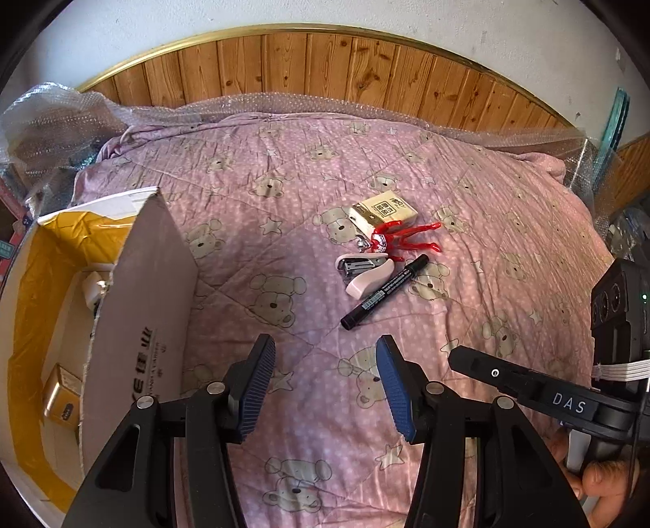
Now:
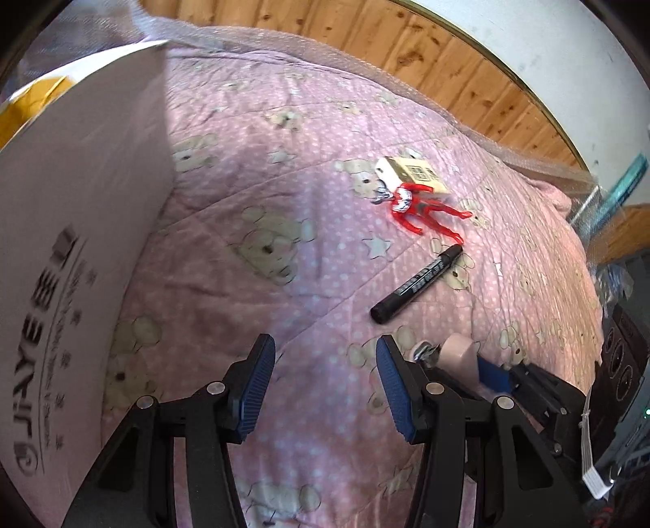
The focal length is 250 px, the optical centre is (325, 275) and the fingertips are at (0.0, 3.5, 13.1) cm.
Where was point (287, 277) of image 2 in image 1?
[289, 322]
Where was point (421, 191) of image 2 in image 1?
[389, 227]
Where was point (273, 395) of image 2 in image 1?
[289, 401]
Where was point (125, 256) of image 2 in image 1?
[179, 328]
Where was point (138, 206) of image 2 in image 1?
[179, 296]
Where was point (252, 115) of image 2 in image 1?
[241, 191]
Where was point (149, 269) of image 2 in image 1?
[197, 333]
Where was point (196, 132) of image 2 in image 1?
[202, 220]
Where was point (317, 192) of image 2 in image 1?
[302, 250]
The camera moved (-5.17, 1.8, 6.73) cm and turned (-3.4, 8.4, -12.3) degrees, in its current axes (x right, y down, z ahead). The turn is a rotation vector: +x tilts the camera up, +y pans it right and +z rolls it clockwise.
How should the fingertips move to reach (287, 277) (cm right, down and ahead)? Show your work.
In image 1: (289, 322)
Lens distortion: small
With the camera's turn undone = (289, 322) rotated by (3.4, -8.4, 12.3) degrees = (243, 295)
Shift in x = 243 - 287 = -44 px
Pixels from centre = 243 - 325 = -82 px
Depth = (focal length * move right - pixels from centre * move ahead) / shift = (250 * (-5.17) - (-82) * 6.73) / (-44) = (-1292.5 - (-551.86)) / (-44) = -740.64 / (-44) = 16.8 cm
Right of the camera = (x - centre x) * depth / focal length = (287 - 325) * 16.8 / 250 = -2.6 cm
Down from the camera = (y - centre y) * depth / focal length = (277 - 275) * 16.8 / 250 = 0.1 cm
Offset = (right, down, depth) - fingertips = (-2.6, 0.1, 16.8) - (0.0, 3.5, 13.1) = (-2.6, -3.4, 3.7) cm
Between the fingers? no
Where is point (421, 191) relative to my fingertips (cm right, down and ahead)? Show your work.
In image 1: (389, 227)
Lens distortion: too large to triangulate
Depth by eye ~ 21.9 cm
Right of the camera ~ 9.3 cm
Down from the camera ~ -8.1 cm
Offset = (right, down, depth) - fingertips = (9.3, -8.1, 21.9) - (0.0, 3.5, 13.1) = (9.3, -11.6, 8.8) cm
Between the fingers? no
